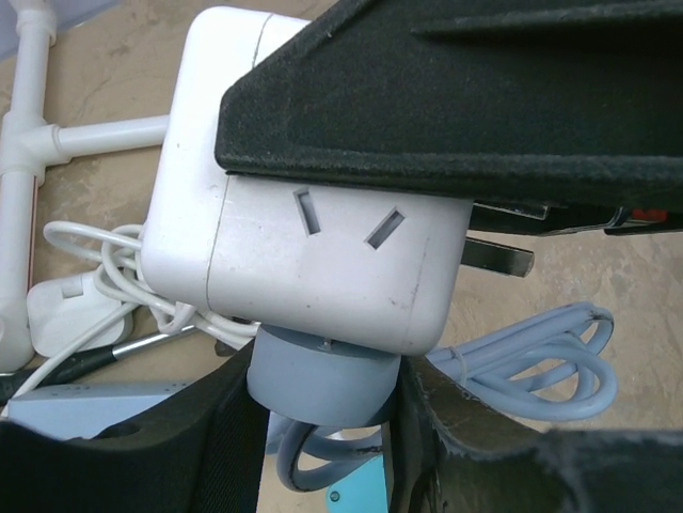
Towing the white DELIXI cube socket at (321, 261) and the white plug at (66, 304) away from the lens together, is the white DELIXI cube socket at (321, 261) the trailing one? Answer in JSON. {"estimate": "yes"}
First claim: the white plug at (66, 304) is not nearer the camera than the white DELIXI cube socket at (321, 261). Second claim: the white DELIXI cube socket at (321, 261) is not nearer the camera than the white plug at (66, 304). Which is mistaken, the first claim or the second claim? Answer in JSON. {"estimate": "the second claim"}
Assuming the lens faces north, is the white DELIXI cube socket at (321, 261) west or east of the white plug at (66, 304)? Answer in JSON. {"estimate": "east"}
